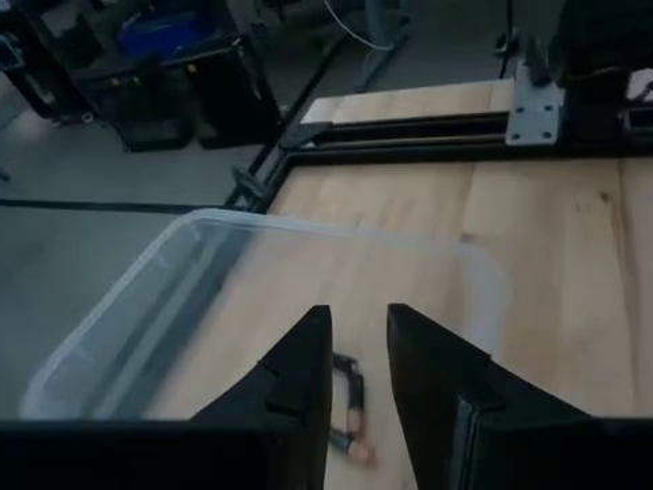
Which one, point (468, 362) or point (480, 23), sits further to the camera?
point (480, 23)

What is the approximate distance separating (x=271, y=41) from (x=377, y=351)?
3422 millimetres

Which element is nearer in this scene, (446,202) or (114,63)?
(446,202)

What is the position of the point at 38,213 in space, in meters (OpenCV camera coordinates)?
(-1.787, -0.198, 2.661)

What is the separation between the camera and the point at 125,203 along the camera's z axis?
2.404m

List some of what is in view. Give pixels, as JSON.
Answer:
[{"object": "clear tub", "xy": [215, 272]}]

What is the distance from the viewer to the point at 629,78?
413 millimetres

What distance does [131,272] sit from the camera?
32.4cm

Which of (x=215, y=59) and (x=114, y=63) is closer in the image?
(x=215, y=59)

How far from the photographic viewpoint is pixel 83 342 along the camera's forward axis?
0.960 ft

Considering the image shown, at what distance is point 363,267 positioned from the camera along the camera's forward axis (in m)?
0.461

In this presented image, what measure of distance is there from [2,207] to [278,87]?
2.029m

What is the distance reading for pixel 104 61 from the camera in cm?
281.5

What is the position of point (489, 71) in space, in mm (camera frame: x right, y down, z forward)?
(782, -835, 2142)

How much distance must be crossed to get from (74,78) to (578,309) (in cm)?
338.5

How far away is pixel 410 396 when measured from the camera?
0.086 meters

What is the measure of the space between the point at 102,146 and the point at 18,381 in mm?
1913

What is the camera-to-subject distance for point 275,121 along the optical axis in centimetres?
239.7
